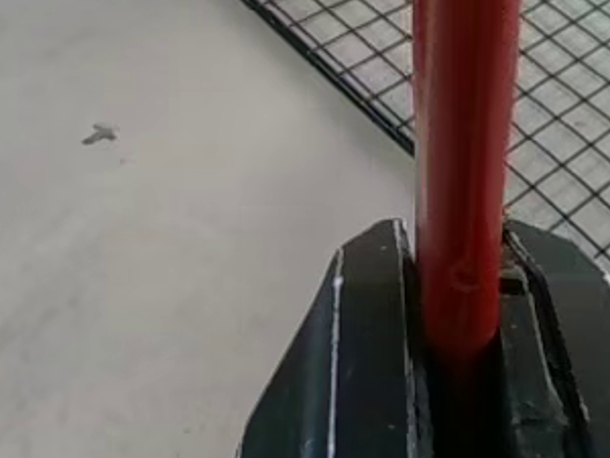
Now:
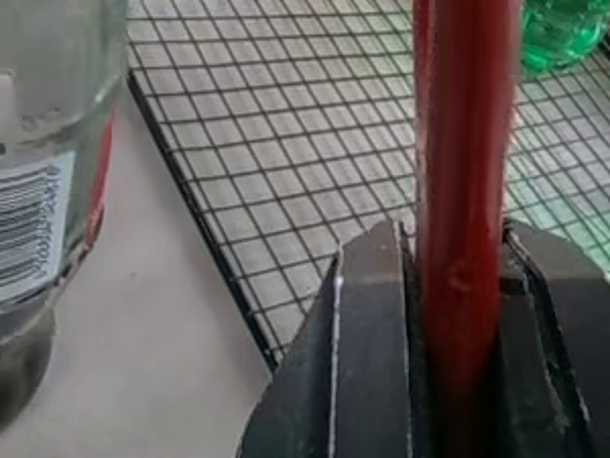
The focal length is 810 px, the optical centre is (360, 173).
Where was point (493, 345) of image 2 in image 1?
on the gripper
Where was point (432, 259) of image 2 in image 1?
on the gripper
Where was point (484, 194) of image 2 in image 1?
on the gripper
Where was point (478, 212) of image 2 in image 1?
on the gripper
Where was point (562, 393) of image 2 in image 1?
on the gripper
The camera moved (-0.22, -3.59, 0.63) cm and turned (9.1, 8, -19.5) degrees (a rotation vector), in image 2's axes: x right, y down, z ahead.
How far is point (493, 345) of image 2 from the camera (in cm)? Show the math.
Same point in image 1: it moves with the camera, so can't triangulate
Estimated depth ~ 6.8 cm
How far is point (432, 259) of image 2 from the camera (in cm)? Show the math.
Same point in image 1: it moves with the camera, so can't triangulate
Estimated depth ~ 6.5 cm
